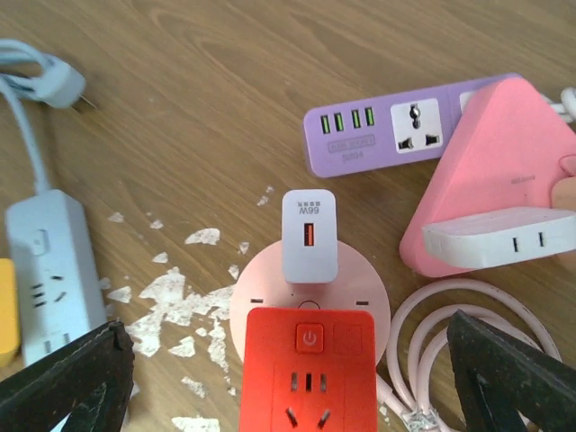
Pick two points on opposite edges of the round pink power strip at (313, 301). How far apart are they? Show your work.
Physical span ≈ 9.8 cm
Endpoints: (231, 299), (388, 303)
Span in the image = √((388 - 231)² + (303 - 299)²) = 157 px
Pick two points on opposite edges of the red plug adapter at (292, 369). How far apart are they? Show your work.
Physical span ≈ 5.8 cm
Endpoints: (244, 369), (374, 369)
Span in the image = 374 - 244 = 130 px
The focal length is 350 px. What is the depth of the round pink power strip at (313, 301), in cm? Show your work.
Distance from the camera = focal length × physical span / span in the image = 350 × 9.8 / 157 = 21.8 cm
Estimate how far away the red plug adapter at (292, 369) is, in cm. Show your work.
Distance from the camera = focal length × physical span / span in the image = 350 × 5.8 / 130 = 15.6 cm
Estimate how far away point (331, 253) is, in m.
0.18
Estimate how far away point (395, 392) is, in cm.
22.6
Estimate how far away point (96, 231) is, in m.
0.27
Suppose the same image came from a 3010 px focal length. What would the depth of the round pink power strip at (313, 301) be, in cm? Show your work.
Distance from the camera = focal length × physical span / span in the image = 3010 × 9.8 / 157 = 187.9 cm
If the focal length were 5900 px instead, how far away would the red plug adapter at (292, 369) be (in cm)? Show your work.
Distance from the camera = focal length × physical span / span in the image = 5900 × 5.8 / 130 = 263.2 cm
